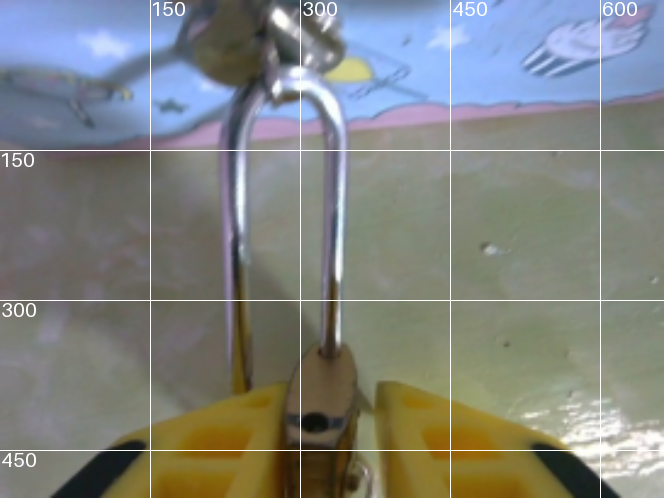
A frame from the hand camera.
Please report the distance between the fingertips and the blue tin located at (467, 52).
0.072 m

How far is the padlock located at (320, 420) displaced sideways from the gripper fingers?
0.003 m left

